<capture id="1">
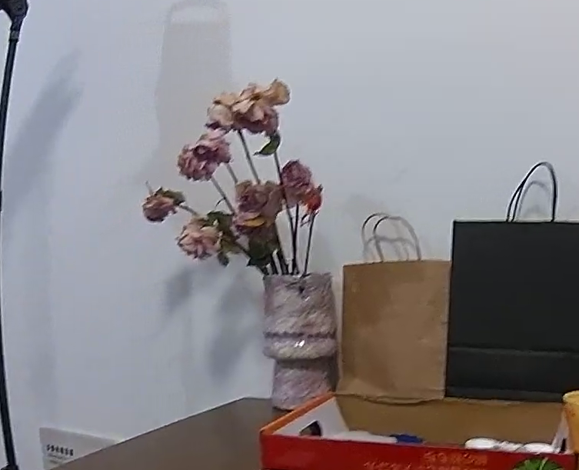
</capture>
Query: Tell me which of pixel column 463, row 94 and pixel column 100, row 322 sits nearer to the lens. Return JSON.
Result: {"result": "pixel column 463, row 94"}
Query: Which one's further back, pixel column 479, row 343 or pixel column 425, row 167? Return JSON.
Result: {"result": "pixel column 425, row 167"}
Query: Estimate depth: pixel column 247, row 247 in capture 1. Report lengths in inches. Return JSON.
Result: {"result_in": 40.7}
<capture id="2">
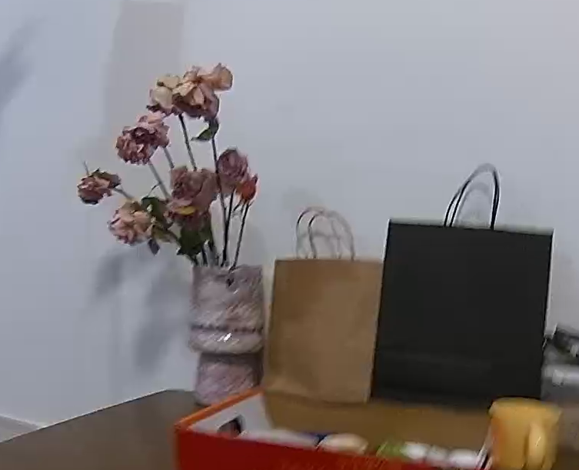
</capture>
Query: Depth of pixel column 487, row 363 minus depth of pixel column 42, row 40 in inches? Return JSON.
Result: {"result_in": -24.4}
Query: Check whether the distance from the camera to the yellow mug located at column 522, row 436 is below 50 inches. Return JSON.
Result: {"result": true}
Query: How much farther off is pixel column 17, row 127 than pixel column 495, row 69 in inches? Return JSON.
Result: {"result_in": 18.5}
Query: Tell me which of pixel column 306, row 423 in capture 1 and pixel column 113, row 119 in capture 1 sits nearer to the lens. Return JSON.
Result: {"result": "pixel column 306, row 423 in capture 1"}
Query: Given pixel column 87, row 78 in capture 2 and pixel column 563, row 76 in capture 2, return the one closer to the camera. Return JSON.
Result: {"result": "pixel column 563, row 76 in capture 2"}
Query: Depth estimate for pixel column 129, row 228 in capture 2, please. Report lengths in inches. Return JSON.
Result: {"result_in": 36.8}
